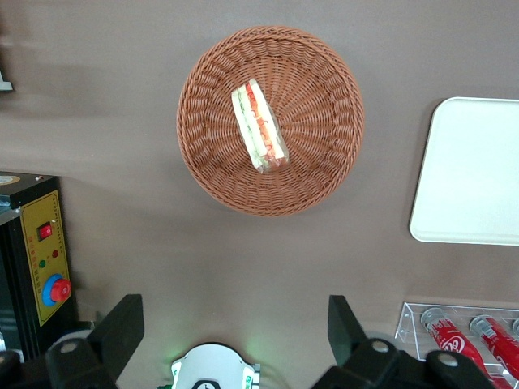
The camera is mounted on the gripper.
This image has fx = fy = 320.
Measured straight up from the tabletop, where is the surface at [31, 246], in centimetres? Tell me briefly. It's 10.5 cm up.
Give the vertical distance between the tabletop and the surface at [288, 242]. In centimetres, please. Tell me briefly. Its height is 0.0 cm.
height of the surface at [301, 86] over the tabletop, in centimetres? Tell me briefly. Its height is 1.6 cm.
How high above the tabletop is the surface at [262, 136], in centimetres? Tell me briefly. It's 11.0 cm up.
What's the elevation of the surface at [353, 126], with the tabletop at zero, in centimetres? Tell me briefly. Its height is 5.6 cm.
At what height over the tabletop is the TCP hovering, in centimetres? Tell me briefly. I'd estimate 42.1 cm.
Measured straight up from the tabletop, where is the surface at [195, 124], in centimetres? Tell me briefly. It's 3.1 cm up.
